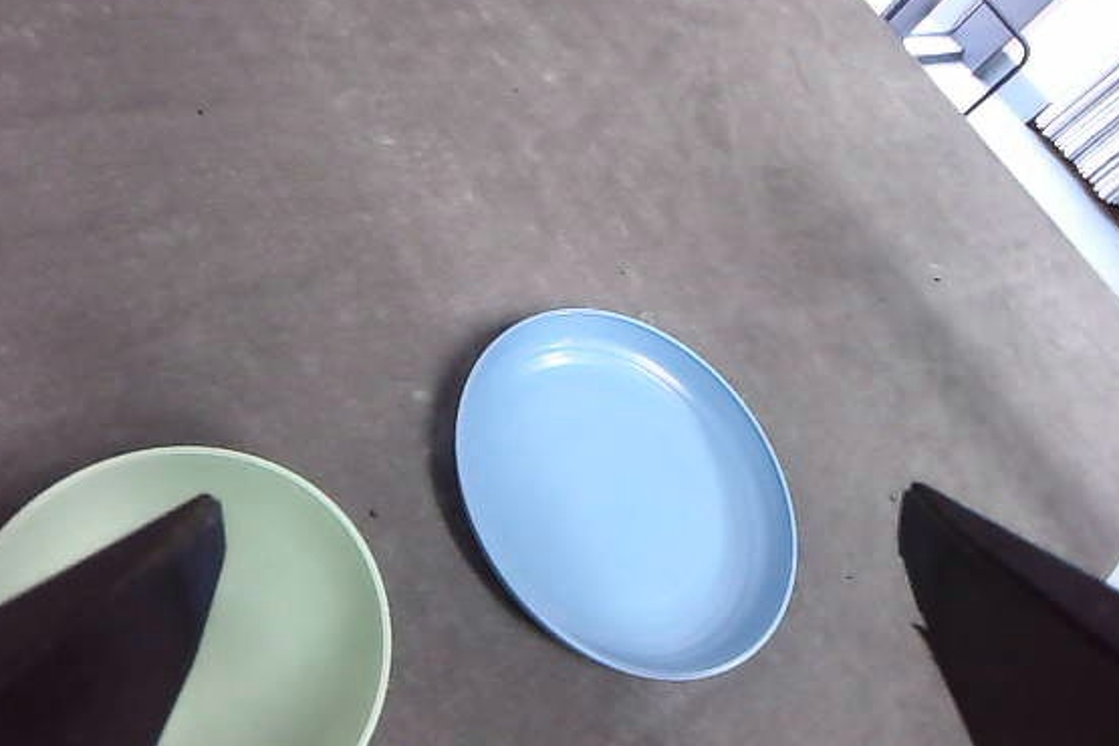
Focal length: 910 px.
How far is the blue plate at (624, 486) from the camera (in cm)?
44.8
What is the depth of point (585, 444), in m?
0.491
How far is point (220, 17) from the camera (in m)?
0.554
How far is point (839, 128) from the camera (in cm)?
86.4
